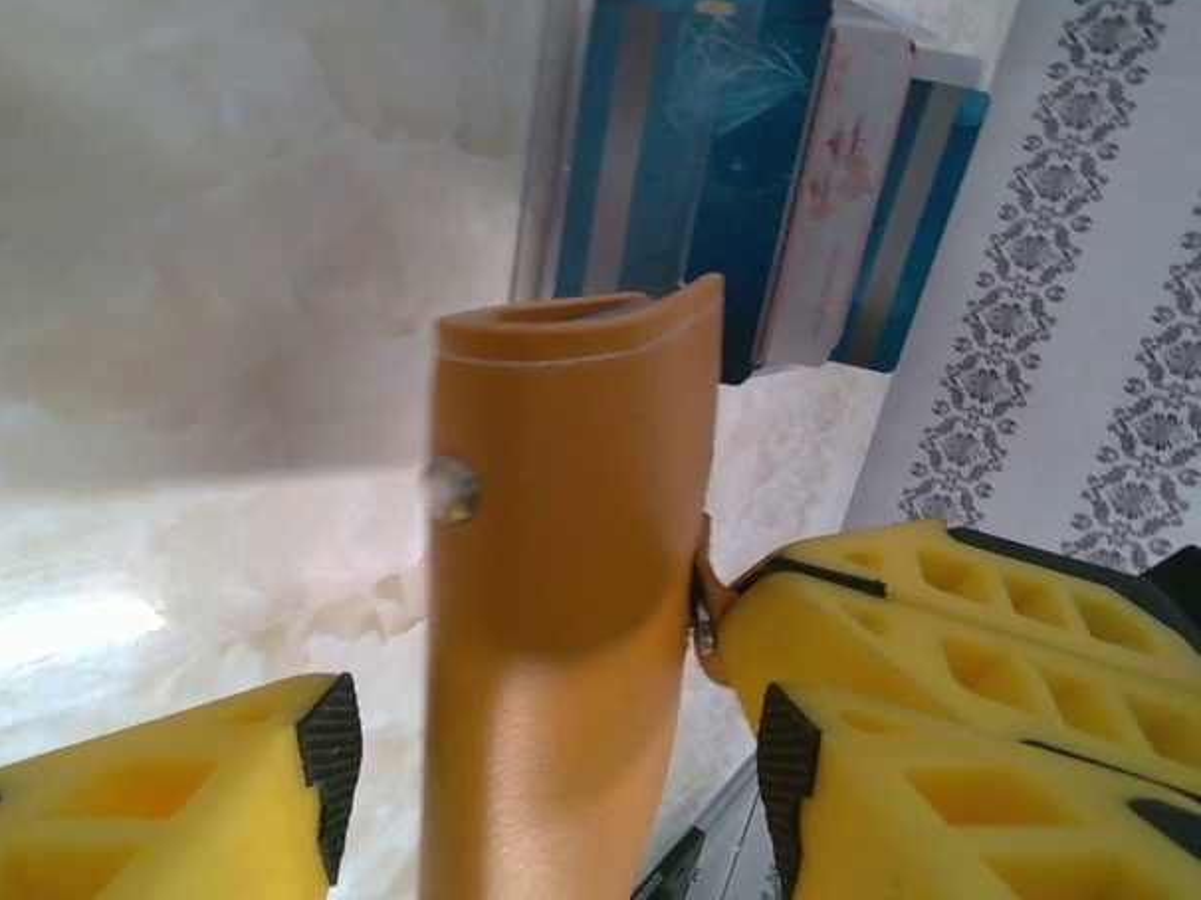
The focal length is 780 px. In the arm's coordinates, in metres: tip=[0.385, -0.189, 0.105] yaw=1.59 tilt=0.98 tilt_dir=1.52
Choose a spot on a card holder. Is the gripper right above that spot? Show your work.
Card holder: pixel (557, 544)
Spot straight below the gripper: (143, 482)
Offset right in the picture ≈ 0.021 m
Offset up in the picture ≈ 0.006 m (as if seen from straight overhead; perspective puts the point's pixel below the landing spot)
Picture right, in the arm's axes = (cos(yaw), sin(yaw)) = (cos(1.59), sin(1.59)) = (-0.019, 1.000)
Picture up, in the arm's axes = (-sin(yaw), cos(yaw)) = (-1.000, -0.019)
Move = offset right × picture right + offset up × picture up = 0.021 × (-0.019, 1.000) + 0.006 × (-1.000, -0.019) = (-0.006, 0.021) m
New position = tip + move = (0.385, -0.189) + (-0.006, 0.021) = (0.379, -0.168) m
Distance to move = √((-0.006)² + 0.021²) = 0.022 m
Lined up (within 0.02 m)? 0.022 ≥ 0.02, so no
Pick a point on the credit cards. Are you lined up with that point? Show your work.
Credit cards: pixel (726, 167)
Spot straight below the gripper: (143, 482)
Offset right in the picture ≈ 0.127 m
Offset up in the picture ≈ 0.040 m
Picture right, in the arm's axes = (cos(yaw), sin(yaw)) = (cos(1.59), sin(1.59)) = (-0.019, 1.000)
Picture up, in the arm's axes = (-sin(yaw), cos(yaw)) = (-1.000, -0.019)
Move = offset right × picture right + offset up × picture up = 0.127 × (-0.019, 1.000) + 0.040 × (-1.000, -0.019) = (-0.042, 0.126) m
New position = tip + move = (0.385, -0.189) + (-0.042, 0.126) = (0.343, -0.063) m
Distance to move = √((-0.042)² + 0.126²) = 0.133 m
Lined up (within 0.02 m)? 0.133 ≥ 0.02, so no
